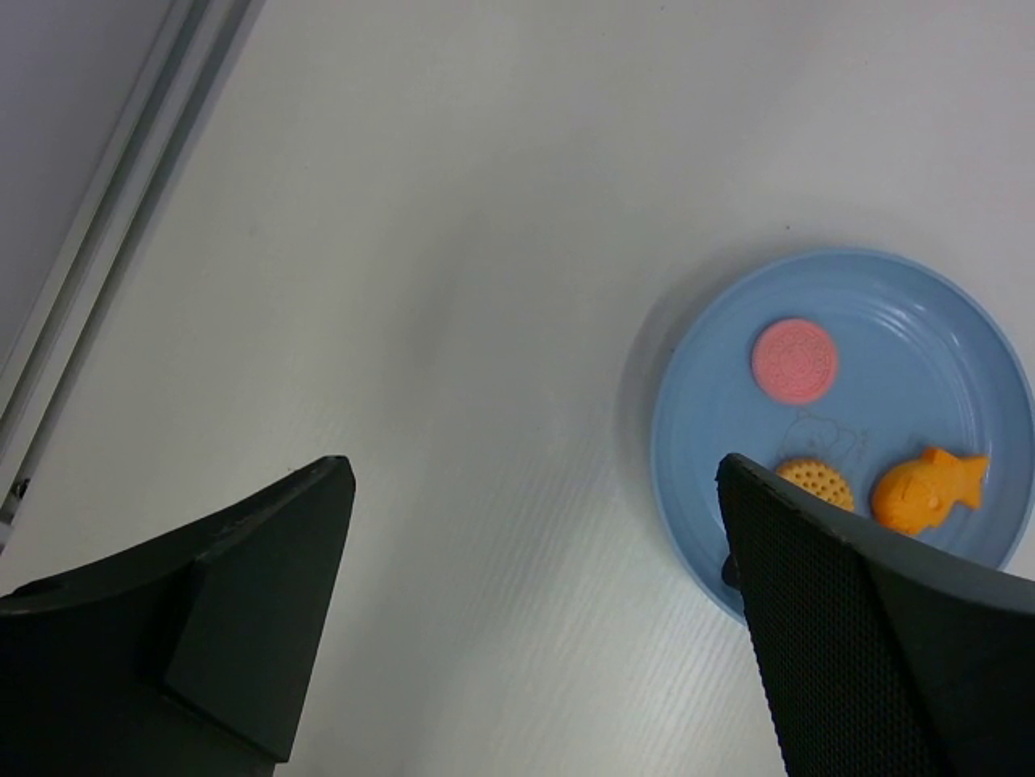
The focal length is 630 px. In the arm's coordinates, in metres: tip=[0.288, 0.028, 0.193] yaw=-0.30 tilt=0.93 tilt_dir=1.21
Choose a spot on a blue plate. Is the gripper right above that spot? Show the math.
Blue plate: pixel (929, 373)
Where the gripper would land: (507, 447)
Offset right in the picture ≈ 0.224 m
Offset up in the picture ≈ 0.037 m
Picture right, in the arm's axes = (cos(yaw), sin(yaw)) = (cos(-0.30), sin(-0.30)) = (0.955, -0.296)
Picture up, in the arm's axes = (-sin(yaw), cos(yaw)) = (0.296, 0.955)
Move = offset right × picture right + offset up × picture up = 0.224 × (0.955, -0.296) + 0.037 × (0.296, 0.955) = (0.225, -0.031) m
New position = tip + move = (0.288, 0.028) + (0.225, -0.031) = (0.513, -0.003) m
Distance to move = √(0.225² + (-0.031)²) = 0.227 m
Lined up (within 0.02 m)? 0.227 ≥ 0.02, so no
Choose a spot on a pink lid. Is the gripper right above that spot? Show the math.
Pink lid: pixel (796, 352)
Where the gripper would land: (507, 447)
Offset right in the picture ≈ 0.150 m
Offset up in the picture ≈ 0.049 m
Picture right, in the arm's axes = (cos(yaw), sin(yaw)) = (cos(-0.30), sin(-0.30)) = (0.955, -0.296)
Picture up, in the arm's axes = (-sin(yaw), cos(yaw)) = (0.296, 0.955)
Move = offset right × picture right + offset up × picture up = 0.150 × (0.955, -0.296) + 0.049 × (0.296, 0.955) = (0.158, 0.002) m
New position = tip + move = (0.288, 0.028) + (0.158, 0.002) = (0.446, 0.030) m
Distance to move = √(0.158² + 0.002²) = 0.158 m
Lined up (within 0.02 m)? 0.158 ≥ 0.02, so no
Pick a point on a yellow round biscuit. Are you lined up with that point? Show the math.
Yellow round biscuit: pixel (832, 481)
Where the gripper would land: (507, 447)
Offset right in the picture ≈ 0.166 m
Offset up in the picture ≈ -0.019 m
Picture right, in the arm's axes = (cos(yaw), sin(yaw)) = (cos(-0.30), sin(-0.30)) = (0.955, -0.296)
Picture up, in the arm's axes = (-sin(yaw), cos(yaw)) = (0.296, 0.955)
Move = offset right × picture right + offset up × picture up = 0.166 × (0.955, -0.296) + (-0.019) × (0.296, 0.955) = (0.153, -0.067) m
New position = tip + move = (0.288, 0.028) + (0.153, -0.067) = (0.441, -0.039) m
Distance to move = √(0.153² + (-0.067)²) = 0.167 m
Lined up (within 0.02 m)? 0.167 ≥ 0.02, so no
